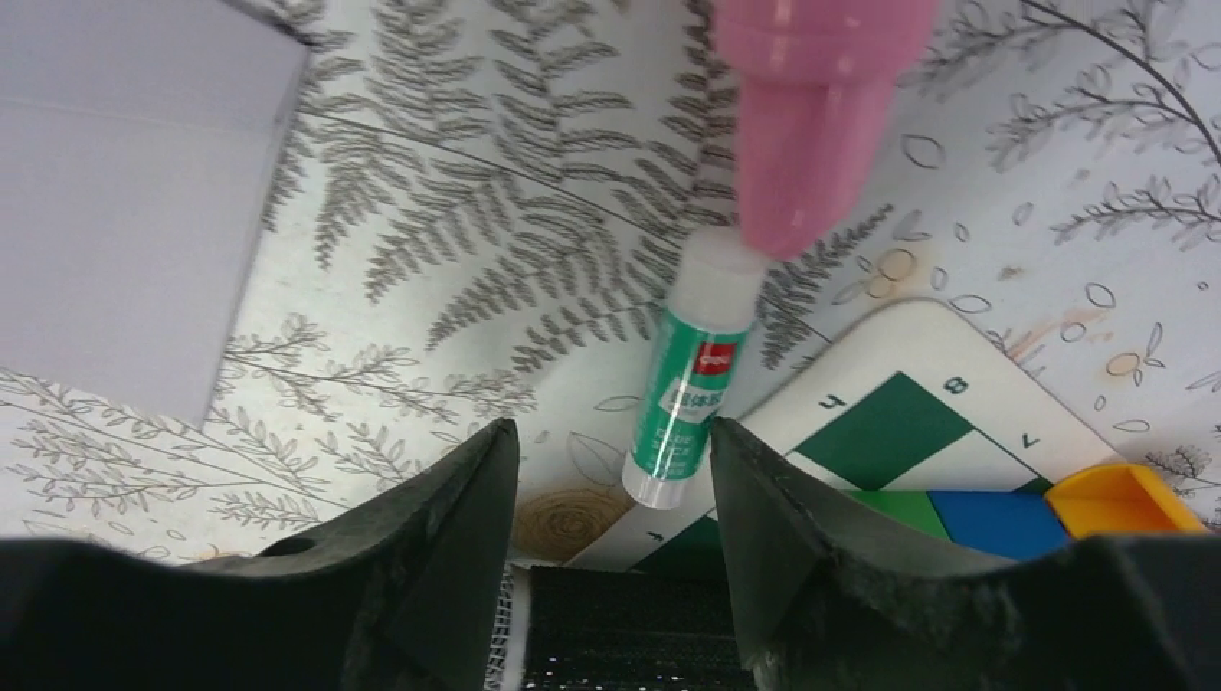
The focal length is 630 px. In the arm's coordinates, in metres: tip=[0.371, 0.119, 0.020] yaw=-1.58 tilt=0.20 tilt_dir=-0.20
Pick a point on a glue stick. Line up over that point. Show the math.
Glue stick: at (693, 383)
Spot straight below the gripper: (611, 383)
Error right in the picture ≈ 0.018 m
Error up in the picture ≈ 0.015 m
Picture right, in the arm's axes = (cos(yaw), sin(yaw)) = (cos(-1.58), sin(-1.58)) = (-0.009, -1.000)
Picture up, in the arm's axes = (-sin(yaw), cos(yaw)) = (1.000, -0.009)
Move = error right * picture right + error up * picture up = 0.018 * (-0.009, -1.000) + 0.015 * (1.000, -0.009) = (0.015, -0.018) m
Goal = tip + move = (0.371, 0.119) + (0.015, -0.018) = (0.386, 0.101) m
Length of the move = sqrt(0.015^2 + (-0.018)^2) = 0.023 m
Already lined up (within 0.02 m)? 0.023 >= 0.02, so no
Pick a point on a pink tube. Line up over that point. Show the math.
Pink tube: at (815, 114)
Spot straight below the gripper: (611, 383)
Error right in the picture ≈ 0.031 m
Error up in the picture ≈ 0.077 m
Picture right, in the arm's axes = (cos(yaw), sin(yaw)) = (cos(-1.58), sin(-1.58)) = (-0.009, -1.000)
Picture up, in the arm's axes = (-sin(yaw), cos(yaw)) = (1.000, -0.009)
Move = error right * picture right + error up * picture up = 0.031 * (-0.009, -1.000) + 0.077 * (1.000, -0.009) = (0.077, -0.032) m
Goal = tip + move = (0.371, 0.119) + (0.077, -0.032) = (0.448, 0.087) m
Length of the move = sqrt(0.077^2 + (-0.032)^2) = 0.083 m
Already lined up (within 0.02 m)? 0.083 >= 0.02, so no
